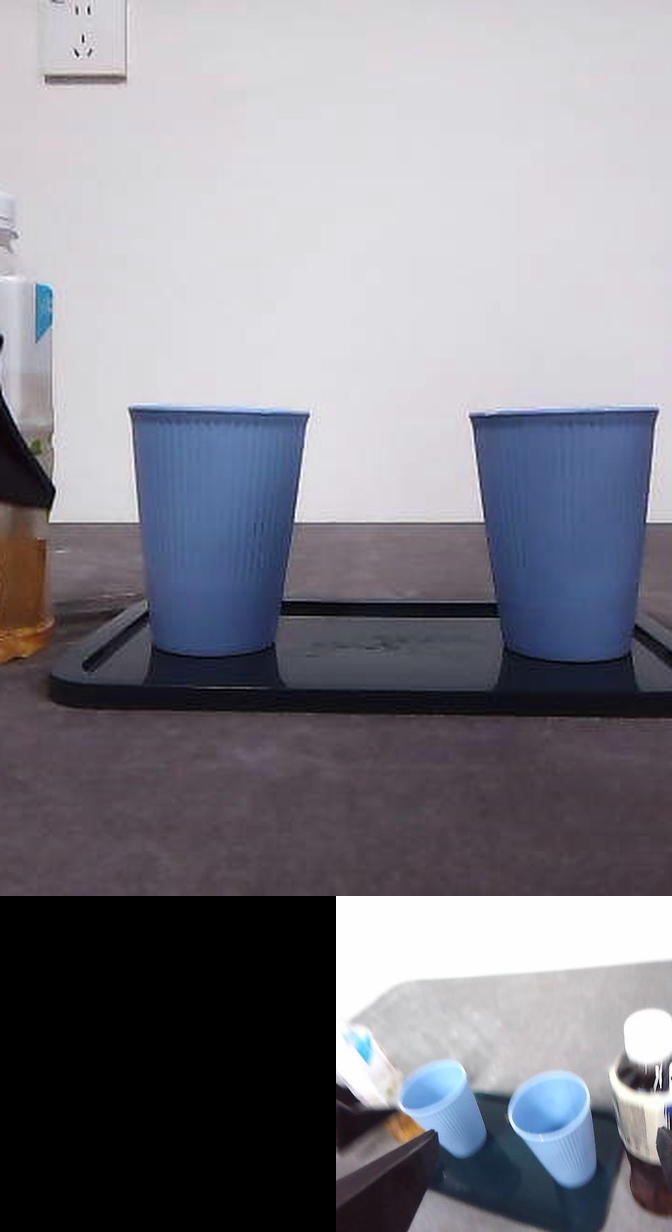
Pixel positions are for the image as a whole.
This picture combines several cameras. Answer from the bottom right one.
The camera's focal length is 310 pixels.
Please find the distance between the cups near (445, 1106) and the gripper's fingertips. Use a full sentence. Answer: The cups near (445, 1106) lies roughly 10.1 in from the fingertips.
